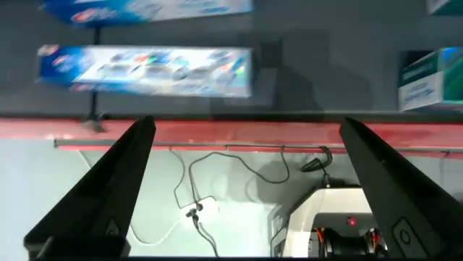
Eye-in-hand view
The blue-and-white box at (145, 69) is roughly 5 cm across.
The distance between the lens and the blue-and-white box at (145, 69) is 22 cm.
